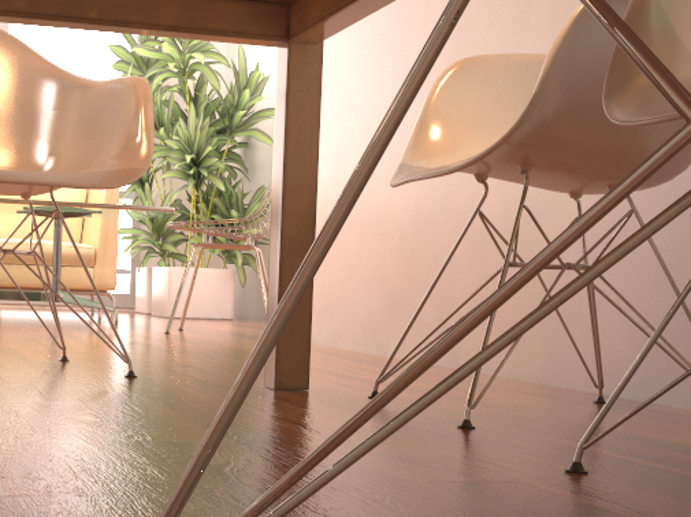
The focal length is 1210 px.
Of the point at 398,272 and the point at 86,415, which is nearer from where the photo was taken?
the point at 86,415

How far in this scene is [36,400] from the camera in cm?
204

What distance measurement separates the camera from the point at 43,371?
268 centimetres

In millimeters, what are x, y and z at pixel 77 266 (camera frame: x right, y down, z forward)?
(-1506, 39, 6700)

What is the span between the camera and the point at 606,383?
9.02 feet

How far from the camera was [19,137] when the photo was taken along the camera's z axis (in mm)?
3003

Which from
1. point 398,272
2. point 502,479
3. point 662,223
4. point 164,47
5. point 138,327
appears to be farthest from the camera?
point 164,47

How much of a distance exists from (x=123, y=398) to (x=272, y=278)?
50 centimetres

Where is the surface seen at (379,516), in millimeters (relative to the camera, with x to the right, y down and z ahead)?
(32, 243, 1133)

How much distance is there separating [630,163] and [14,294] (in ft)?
13.8

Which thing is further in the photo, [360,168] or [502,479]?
[502,479]

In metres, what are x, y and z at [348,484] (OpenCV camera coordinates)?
(0.00, 0.25, 1.31)

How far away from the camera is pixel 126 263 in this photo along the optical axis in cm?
865

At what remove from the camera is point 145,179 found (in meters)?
8.05

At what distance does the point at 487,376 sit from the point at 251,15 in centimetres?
121

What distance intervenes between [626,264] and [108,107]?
1.25m

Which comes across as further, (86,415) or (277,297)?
(277,297)

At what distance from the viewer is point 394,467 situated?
1.46 meters

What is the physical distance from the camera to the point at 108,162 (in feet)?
8.94

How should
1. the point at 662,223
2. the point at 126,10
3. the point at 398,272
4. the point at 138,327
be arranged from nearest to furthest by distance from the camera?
the point at 662,223 → the point at 126,10 → the point at 398,272 → the point at 138,327

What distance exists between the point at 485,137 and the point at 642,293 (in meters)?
0.51

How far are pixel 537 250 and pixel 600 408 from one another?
733 millimetres

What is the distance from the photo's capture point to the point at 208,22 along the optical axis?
7.99ft
